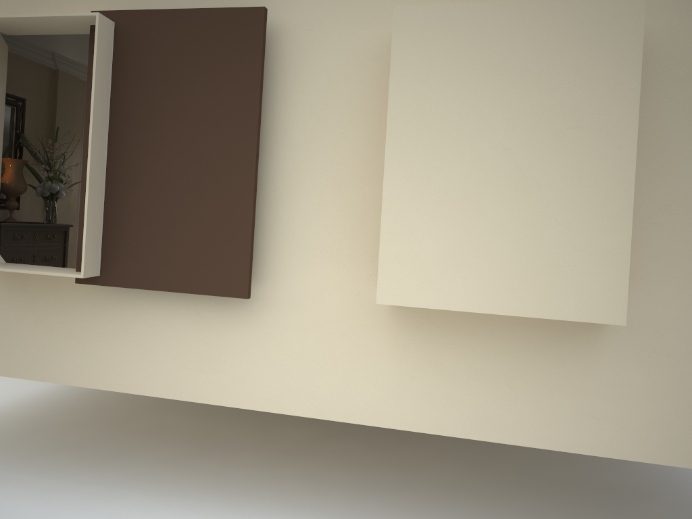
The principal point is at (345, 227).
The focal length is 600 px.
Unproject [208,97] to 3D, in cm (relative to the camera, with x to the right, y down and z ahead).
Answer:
(-71, -67, 307)

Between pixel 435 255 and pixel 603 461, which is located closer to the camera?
pixel 435 255

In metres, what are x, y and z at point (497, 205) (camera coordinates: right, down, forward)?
(0.66, -0.09, 2.60)

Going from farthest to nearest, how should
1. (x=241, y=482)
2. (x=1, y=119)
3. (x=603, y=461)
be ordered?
(x=603, y=461) > (x=241, y=482) > (x=1, y=119)

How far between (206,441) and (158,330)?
1704 millimetres

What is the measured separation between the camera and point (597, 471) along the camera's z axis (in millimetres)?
4447

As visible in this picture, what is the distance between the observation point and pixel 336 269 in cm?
304

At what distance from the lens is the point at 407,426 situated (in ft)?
9.70

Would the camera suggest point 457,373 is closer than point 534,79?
No

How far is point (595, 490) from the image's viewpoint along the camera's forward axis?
411 centimetres

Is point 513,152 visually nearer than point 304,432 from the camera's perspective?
Yes

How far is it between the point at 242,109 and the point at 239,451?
2.66 metres

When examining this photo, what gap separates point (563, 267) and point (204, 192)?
1.76m

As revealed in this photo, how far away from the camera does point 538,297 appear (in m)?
2.56

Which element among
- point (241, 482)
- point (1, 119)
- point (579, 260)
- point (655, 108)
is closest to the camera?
point (579, 260)

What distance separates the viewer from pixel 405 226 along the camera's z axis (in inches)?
106

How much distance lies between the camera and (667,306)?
2.70 m

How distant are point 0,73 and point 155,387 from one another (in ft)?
6.64

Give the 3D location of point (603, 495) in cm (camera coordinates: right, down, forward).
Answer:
(174, 181, 404)

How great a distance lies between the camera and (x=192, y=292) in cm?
308

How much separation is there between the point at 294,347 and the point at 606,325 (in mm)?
1513

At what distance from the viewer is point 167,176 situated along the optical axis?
3117mm

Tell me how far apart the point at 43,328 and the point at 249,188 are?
1.51 metres
